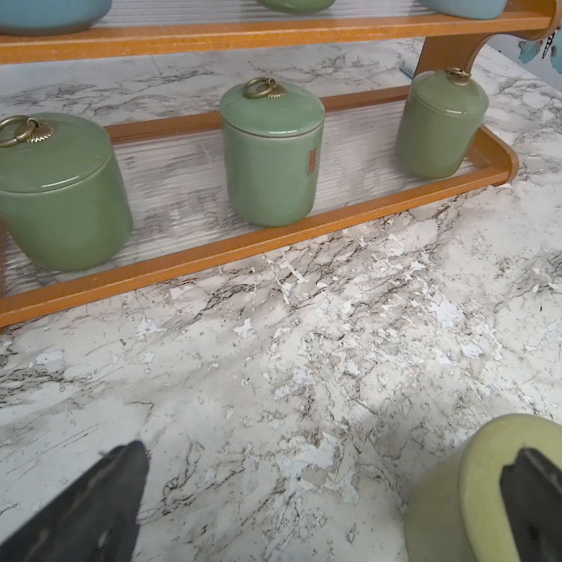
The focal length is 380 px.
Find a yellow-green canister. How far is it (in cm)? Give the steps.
Position in the image: (272, 115)
Edges: (224, 151), (320, 151)
Apparent span = 320 − 224 = 96 px
Real span ≈ 7.2 cm
Distance from the camera = focal length × real span / apparent span = 380 × 7.2 / 96 = 28.5 cm
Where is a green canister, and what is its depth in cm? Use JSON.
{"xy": [46, 169], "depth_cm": 22.2}
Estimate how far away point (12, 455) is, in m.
0.215
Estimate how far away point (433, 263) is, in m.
0.353
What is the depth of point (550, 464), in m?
0.085
